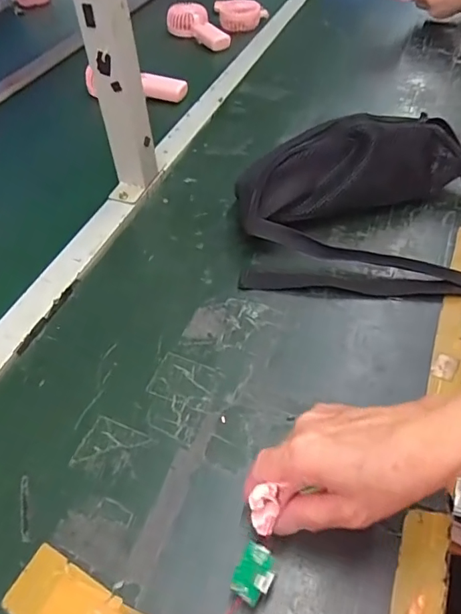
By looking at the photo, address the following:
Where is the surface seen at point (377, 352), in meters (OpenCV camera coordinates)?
(0.135, 0.042, 0.448)

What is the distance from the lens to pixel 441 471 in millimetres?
276

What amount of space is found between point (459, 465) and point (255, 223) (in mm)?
315

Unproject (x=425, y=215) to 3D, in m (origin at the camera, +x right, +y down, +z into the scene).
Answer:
(0.231, -0.109, 0.573)

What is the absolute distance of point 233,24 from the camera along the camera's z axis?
95.5 centimetres

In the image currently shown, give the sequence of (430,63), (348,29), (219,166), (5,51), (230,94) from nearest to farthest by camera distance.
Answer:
(219,166) < (230,94) < (430,63) < (348,29) < (5,51)

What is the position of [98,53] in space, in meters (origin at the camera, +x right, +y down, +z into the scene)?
(-0.136, -0.262, 0.482)

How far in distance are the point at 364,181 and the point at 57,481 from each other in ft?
1.425

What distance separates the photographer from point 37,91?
0.695 meters

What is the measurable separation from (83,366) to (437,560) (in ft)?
1.058

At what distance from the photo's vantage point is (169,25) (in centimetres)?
93.0

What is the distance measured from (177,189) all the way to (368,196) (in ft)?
0.792

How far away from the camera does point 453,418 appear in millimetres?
287

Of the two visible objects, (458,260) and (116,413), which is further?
(458,260)

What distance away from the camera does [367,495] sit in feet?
0.921

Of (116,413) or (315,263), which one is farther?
(315,263)

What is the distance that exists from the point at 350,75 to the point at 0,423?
2.597 ft

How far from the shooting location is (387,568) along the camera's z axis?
33.7 cm

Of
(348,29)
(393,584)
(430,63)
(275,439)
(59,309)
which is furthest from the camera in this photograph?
(348,29)

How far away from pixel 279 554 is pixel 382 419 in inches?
5.06

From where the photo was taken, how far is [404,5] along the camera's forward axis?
95.5 cm

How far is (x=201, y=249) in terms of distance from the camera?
55.1cm

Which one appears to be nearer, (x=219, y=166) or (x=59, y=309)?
(x=59, y=309)
